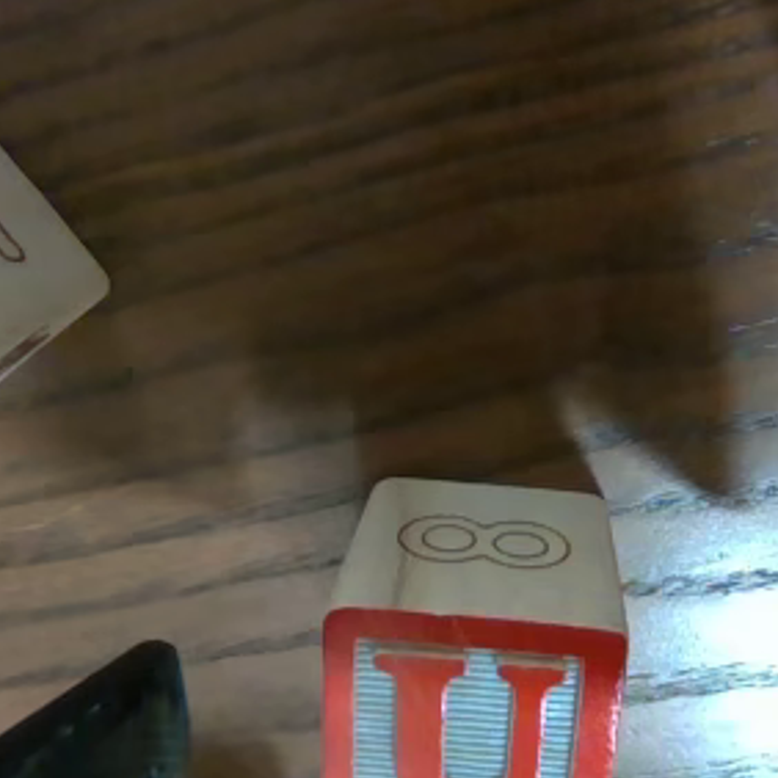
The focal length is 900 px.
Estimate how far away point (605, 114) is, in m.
0.100
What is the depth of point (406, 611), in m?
0.086
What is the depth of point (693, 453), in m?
0.112
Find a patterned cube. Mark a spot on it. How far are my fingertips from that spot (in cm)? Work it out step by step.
Where the fingertips would meet: at (483, 695), depth ≈ 9.5 cm
Patterned cube: at (475, 624), depth ≈ 8.6 cm
Forward = object depth - fingertip depth = 8.6 - 9.5 = -0.9 cm
Right of the fingertips ≈ -0.1 cm
Down from the fingertips ≈ -1.0 cm
Distance = sqrt(forward^2 + right^2 + down^2) = sqrt((-0.9)^2 + (-0.1)^2 + (-1.0)^2) = 1.3 cm
